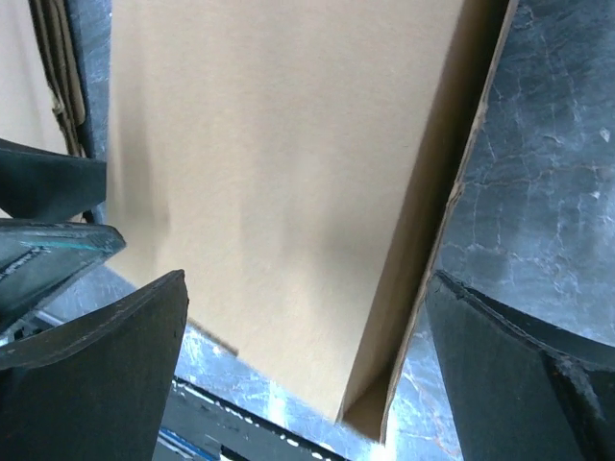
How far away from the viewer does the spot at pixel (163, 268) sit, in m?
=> 0.232 m
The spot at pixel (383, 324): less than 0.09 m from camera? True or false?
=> false
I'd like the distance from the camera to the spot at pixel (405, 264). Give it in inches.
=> 6.7 in
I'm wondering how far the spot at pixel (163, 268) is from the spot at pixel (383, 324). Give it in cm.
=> 12.7 cm
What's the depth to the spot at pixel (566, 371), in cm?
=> 6.8 cm
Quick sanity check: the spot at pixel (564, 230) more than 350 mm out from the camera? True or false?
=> false
